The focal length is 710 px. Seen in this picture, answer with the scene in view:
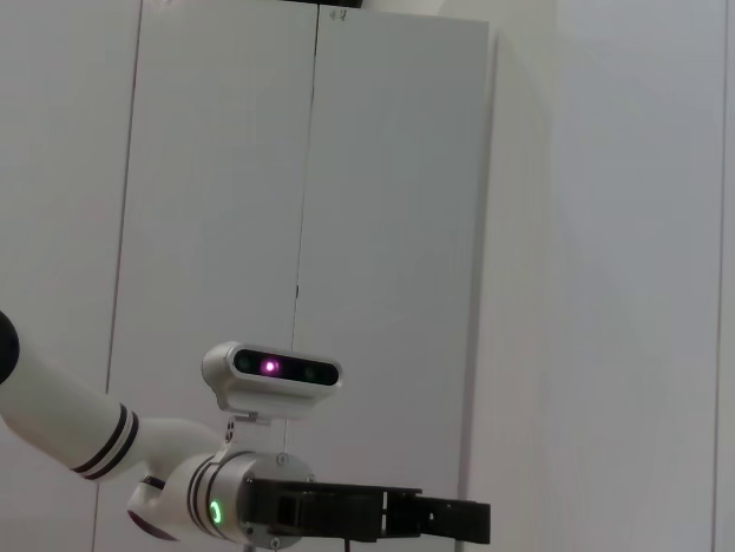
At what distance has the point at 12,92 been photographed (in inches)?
53.66

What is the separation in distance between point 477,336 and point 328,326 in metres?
0.289

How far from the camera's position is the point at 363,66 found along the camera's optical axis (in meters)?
1.383

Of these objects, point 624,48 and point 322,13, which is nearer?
point 624,48

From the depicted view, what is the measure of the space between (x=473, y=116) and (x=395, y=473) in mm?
718

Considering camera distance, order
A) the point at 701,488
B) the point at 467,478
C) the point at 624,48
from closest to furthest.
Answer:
the point at 701,488 < the point at 624,48 < the point at 467,478

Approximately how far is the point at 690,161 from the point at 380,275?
2.508 feet

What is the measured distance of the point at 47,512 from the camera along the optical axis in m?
1.391

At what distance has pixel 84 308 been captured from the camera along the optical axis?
1.383 metres

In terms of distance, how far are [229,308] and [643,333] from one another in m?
0.839

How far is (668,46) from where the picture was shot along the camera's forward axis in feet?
2.437

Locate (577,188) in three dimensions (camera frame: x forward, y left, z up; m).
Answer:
(0.935, -0.275, 0.115)

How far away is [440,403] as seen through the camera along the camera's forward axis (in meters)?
1.409

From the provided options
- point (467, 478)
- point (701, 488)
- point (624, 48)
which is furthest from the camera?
point (467, 478)

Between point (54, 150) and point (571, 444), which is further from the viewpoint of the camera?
point (54, 150)

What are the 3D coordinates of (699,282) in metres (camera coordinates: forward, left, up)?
(0.678, -0.314, -0.006)

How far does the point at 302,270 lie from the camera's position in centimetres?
139.1

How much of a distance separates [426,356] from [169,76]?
0.731 meters

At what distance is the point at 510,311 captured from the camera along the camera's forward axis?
1.185 m

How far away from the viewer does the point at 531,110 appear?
3.757 ft

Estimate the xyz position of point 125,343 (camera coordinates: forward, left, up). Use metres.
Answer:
(1.385, 0.464, -0.130)

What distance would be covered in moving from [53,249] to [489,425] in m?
0.877
